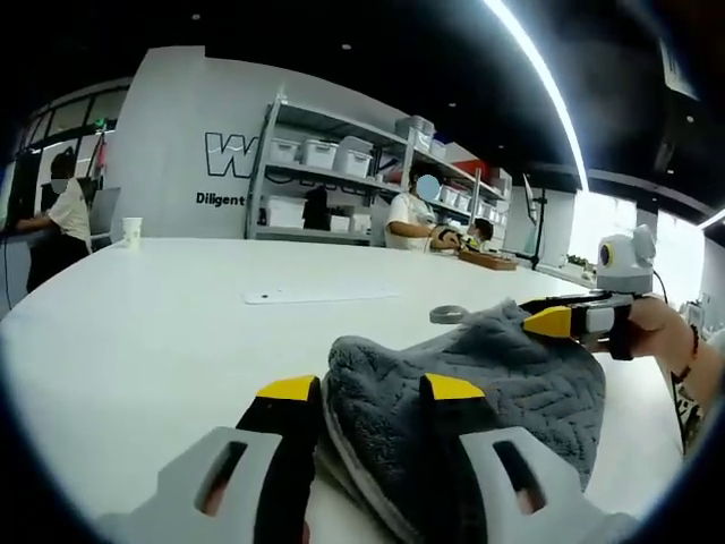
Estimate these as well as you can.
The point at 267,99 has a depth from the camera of 6 ft.
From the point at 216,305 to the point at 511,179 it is 17 ft.
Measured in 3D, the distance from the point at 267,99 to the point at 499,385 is 9 ft.
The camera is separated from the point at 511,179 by 13 ft.
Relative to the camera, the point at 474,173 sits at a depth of 12 ft.
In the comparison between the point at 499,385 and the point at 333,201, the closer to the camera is the point at 499,385.
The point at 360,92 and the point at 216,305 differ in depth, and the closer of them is the point at 216,305.
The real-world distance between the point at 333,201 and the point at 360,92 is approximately 5 ft.
